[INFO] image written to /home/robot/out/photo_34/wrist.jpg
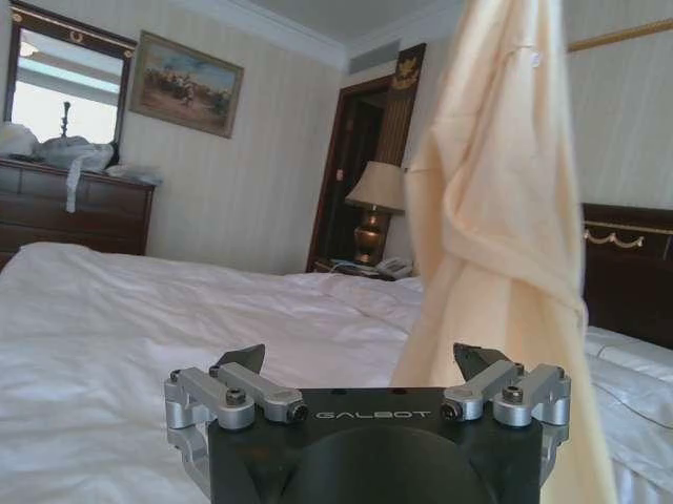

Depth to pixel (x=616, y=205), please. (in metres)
1.82 metres
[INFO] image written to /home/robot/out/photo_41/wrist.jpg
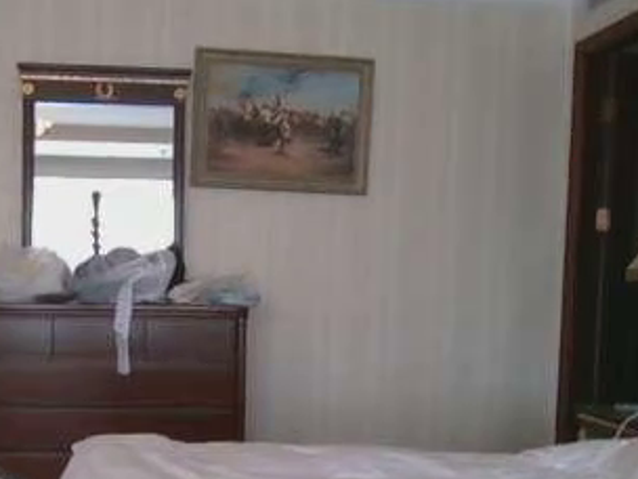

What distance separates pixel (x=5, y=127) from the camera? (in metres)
3.55 metres
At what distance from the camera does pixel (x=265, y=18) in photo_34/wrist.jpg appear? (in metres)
3.56 metres
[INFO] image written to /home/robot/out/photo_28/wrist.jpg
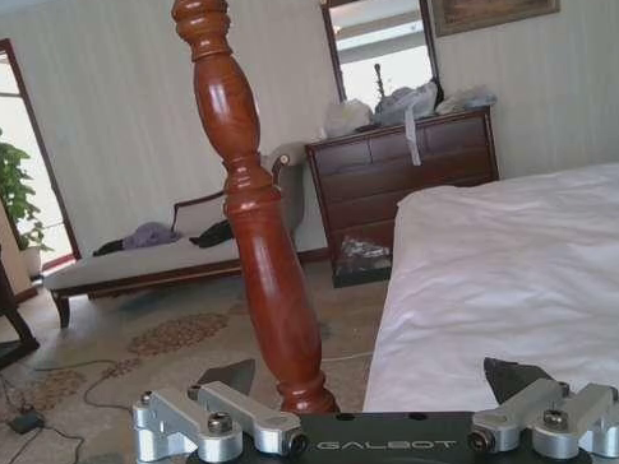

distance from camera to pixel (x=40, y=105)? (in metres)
4.06 metres
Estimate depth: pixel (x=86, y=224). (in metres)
4.19 metres
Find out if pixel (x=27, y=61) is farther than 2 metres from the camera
yes
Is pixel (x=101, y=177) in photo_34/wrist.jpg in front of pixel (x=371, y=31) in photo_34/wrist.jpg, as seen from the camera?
yes
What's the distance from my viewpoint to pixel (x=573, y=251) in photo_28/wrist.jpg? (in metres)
0.79 metres
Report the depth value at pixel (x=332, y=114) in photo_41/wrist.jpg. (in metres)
3.88 metres
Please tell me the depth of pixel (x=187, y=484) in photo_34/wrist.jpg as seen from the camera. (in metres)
0.46 metres
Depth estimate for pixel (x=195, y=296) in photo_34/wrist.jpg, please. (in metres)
1.25 metres
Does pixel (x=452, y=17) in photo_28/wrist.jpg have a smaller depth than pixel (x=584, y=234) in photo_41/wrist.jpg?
yes
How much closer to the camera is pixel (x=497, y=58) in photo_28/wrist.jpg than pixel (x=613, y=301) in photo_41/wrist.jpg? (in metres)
0.51 metres
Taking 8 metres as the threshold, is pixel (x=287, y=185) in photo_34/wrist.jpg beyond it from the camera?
no
